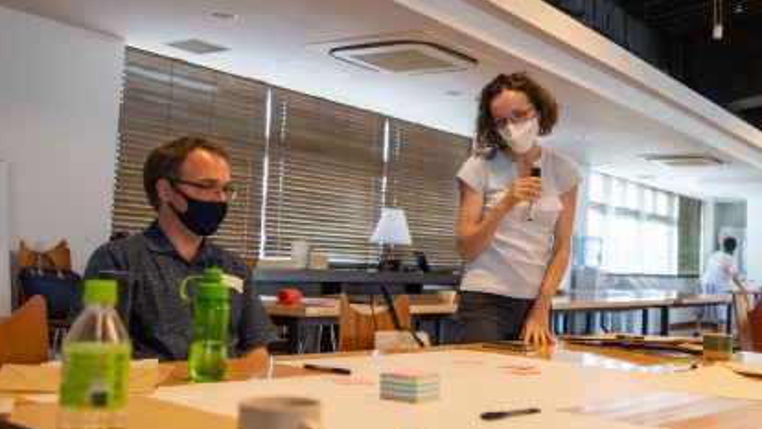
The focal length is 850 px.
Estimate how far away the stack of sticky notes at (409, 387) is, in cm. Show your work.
Edge pixels: (379, 385), (440, 387)
Physical size across the view ≈ 9.2 cm
Size in pixels = √((440 - 379)² + (387 - 385)²) = 61 px
Depth = focal length · physical size / size in pixels = 850 · 9.2 / 61 = 128.2 cm
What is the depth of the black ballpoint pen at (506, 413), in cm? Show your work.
Edge pixels: (479, 417), (541, 411)
Physical size across the view ≈ 8.7 cm
Size in pixels = √((541 - 479)² + (417 - 411)²) = 62 px
Depth = focal length · physical size / size in pixels = 850 · 8.7 / 62 = 119.3 cm
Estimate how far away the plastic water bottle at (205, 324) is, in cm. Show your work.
Edge pixels: (207, 268), (217, 381)
Physical size across the view ≈ 19.0 cm
Size in pixels = √((217 - 207)² + (381 - 268)²) = 113 px
Depth = focal length · physical size / size in pixels = 850 · 19.0 / 113 = 142.9 cm
